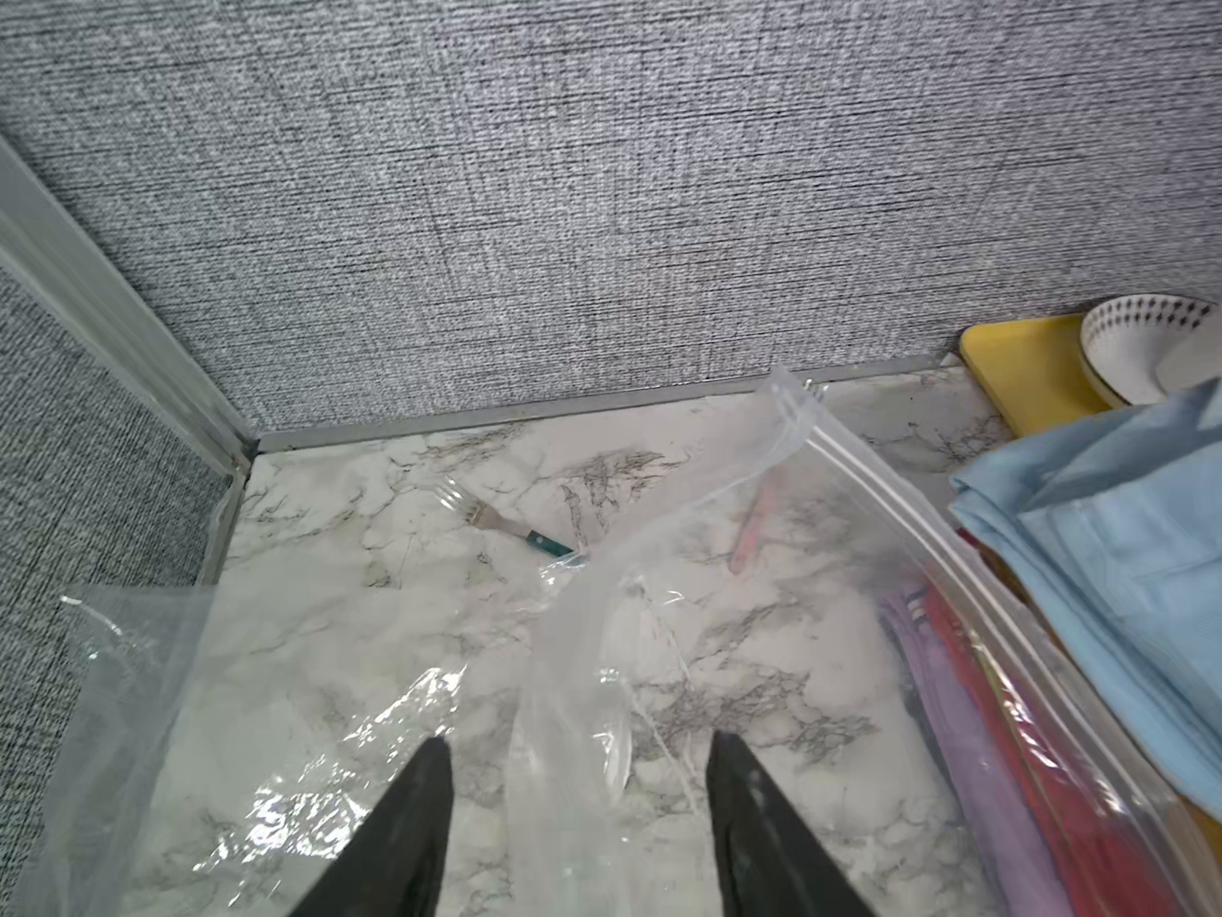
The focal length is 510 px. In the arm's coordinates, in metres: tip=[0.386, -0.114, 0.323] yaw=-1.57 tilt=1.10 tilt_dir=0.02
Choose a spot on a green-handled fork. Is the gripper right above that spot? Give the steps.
Green-handled fork: at (499, 522)
Going straight down, the gripper lands at: (591, 835)
Gap right in the picture ≈ -0.080 m
Gap up in the picture ≈ 0.228 m
Picture right, in the arm's axes = (cos(yaw), sin(yaw)) = (cos(-1.57), sin(-1.57)) = (0.001, -1.000)
Picture up, in the arm's axes = (-sin(yaw), cos(yaw)) = (1.000, 0.001)
Move = gap right * picture right + gap up * picture up = -0.080 * (0.001, -1.000) + 0.228 * (1.000, 0.001) = (0.228, 0.080) m
Goal = tip + move = (0.386, -0.114) + (0.228, 0.080) = (0.614, -0.034) m
Length of the move = sqrt(0.228^2 + 0.080^2) = 0.242 m
Lined up (within 0.02 m)? 0.242 >= 0.02, so no
